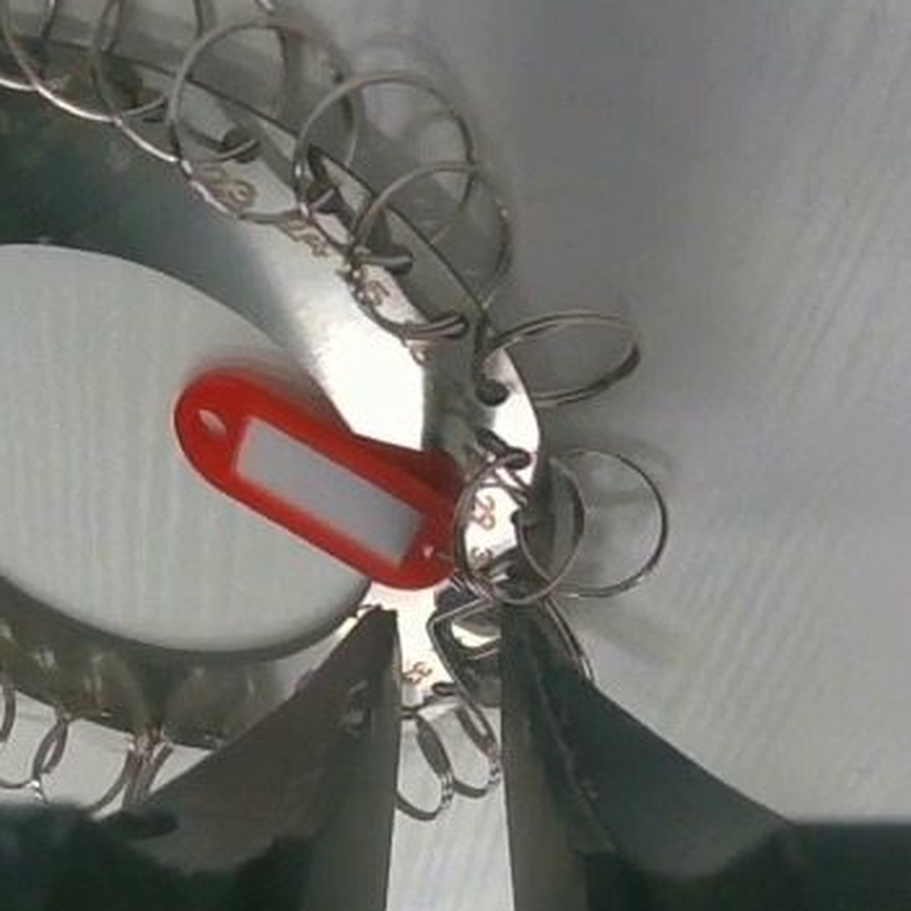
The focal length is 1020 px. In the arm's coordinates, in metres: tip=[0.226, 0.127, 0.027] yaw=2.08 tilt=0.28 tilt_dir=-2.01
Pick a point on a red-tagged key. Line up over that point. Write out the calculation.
Red-tagged key: pixel (364, 499)
Going straight down, the gripper lands at: (461, 573)
Offset right in the picture ~ -0.015 m
Offset up in the picture ~ 0.012 m
Picture right, in the arm's axes = (cos(yaw), sin(yaw)) = (cos(2.08), sin(2.08)) = (-0.487, 0.873)
Picture up, in the arm's axes = (-sin(yaw), cos(yaw)) = (-0.873, -0.487)
Move = offset right * picture right + offset up * picture up = -0.015 * (-0.487, 0.873) + 0.012 * (-0.873, -0.487) = (-0.003, -0.019) m
New position = tip + move = (0.226, 0.127) + (-0.003, -0.019) = (0.223, 0.108) m
Length of the move = sqrt((-0.003)**2 + (-0.019)**2) = 0.019 m
Lined up before moving (within 0.02 m)? 0.019 < 0.02, so yes
